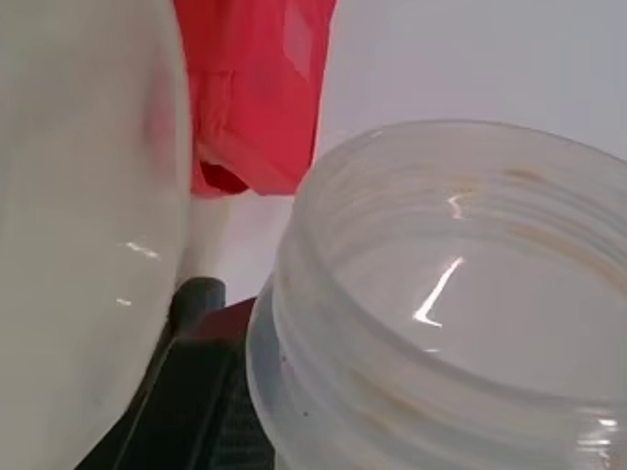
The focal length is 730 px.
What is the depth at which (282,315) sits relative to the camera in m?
0.070

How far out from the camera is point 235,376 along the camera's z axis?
0.071m

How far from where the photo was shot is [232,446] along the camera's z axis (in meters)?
0.067

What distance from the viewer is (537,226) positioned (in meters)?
0.089

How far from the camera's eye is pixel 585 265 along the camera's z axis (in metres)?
0.087

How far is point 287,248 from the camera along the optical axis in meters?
0.074

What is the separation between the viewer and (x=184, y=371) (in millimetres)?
73

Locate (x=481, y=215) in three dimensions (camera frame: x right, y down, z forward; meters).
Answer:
(0.021, -0.002, 0.090)

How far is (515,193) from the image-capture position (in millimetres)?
89

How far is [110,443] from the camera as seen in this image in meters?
0.066
